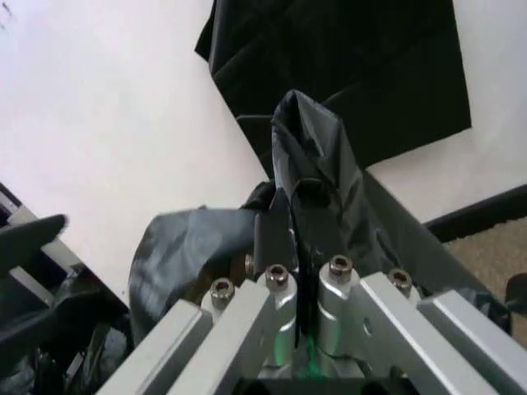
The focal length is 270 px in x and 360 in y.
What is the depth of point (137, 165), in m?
0.57
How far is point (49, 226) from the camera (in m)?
0.20
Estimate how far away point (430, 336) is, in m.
0.06
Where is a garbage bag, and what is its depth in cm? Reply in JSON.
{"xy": [380, 61], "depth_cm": 37.6}
